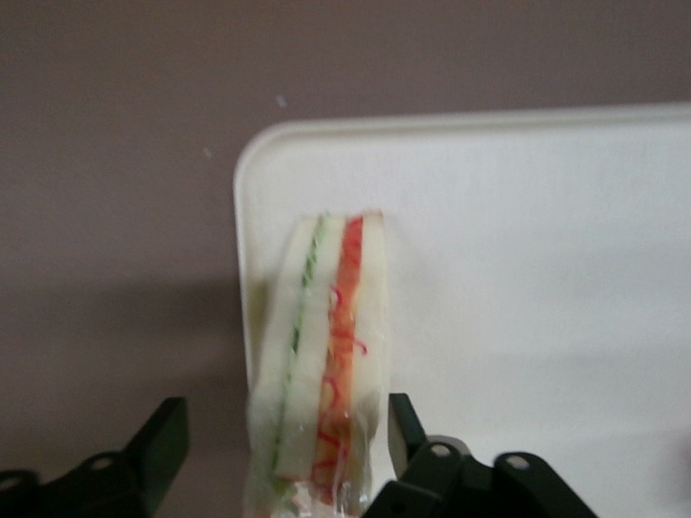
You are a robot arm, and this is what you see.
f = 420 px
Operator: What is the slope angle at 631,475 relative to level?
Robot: approximately 0 deg
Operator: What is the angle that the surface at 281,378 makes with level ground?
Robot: approximately 47 deg
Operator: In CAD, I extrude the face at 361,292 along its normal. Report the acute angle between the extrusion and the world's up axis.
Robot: approximately 53 deg
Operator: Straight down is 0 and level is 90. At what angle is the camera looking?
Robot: approximately 1 deg
